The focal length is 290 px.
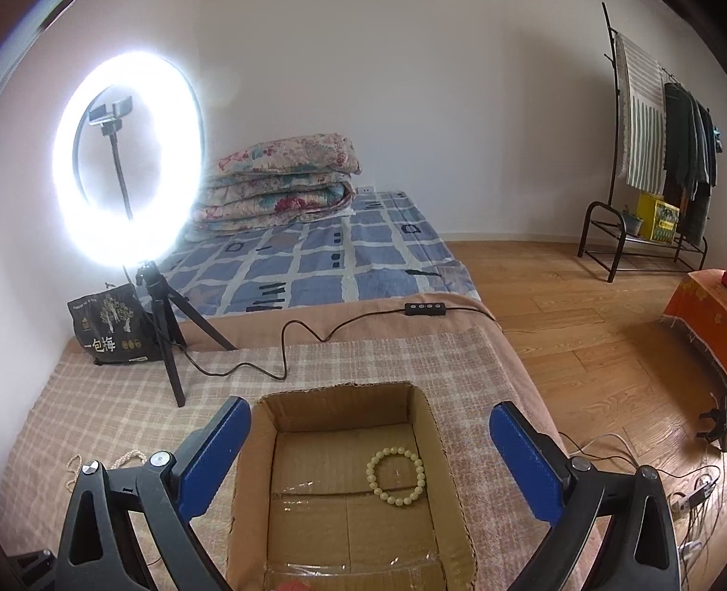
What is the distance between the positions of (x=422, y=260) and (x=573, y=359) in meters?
0.62

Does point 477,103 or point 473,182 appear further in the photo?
point 473,182

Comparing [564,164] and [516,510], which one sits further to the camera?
[564,164]

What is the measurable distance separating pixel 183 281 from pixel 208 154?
38.14 inches

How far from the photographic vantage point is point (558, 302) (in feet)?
3.37

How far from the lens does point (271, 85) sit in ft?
3.67

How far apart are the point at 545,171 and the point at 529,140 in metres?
0.22

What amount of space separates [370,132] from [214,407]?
138.1 cm

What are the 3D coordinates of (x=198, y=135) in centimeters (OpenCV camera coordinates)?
(-15.5, -15.4, 21.0)

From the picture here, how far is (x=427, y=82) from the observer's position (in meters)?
1.14

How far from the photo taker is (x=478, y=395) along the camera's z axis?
0.32 meters

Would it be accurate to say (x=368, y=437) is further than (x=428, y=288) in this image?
No

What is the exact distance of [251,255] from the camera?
0.81m

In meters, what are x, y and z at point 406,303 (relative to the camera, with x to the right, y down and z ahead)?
(0.072, 0.014, 0.486)

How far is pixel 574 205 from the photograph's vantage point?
1.45 metres

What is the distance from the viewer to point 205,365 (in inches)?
15.74

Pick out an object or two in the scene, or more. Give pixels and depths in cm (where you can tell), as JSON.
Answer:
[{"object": "black tripod", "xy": [164, 327], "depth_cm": 32.9}, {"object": "cable", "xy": [283, 348]}, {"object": "open cardboard box", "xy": [253, 458], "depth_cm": 22.5}, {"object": "cream bead bracelet", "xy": [396, 477]}]

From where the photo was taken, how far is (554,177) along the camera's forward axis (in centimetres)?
137.1
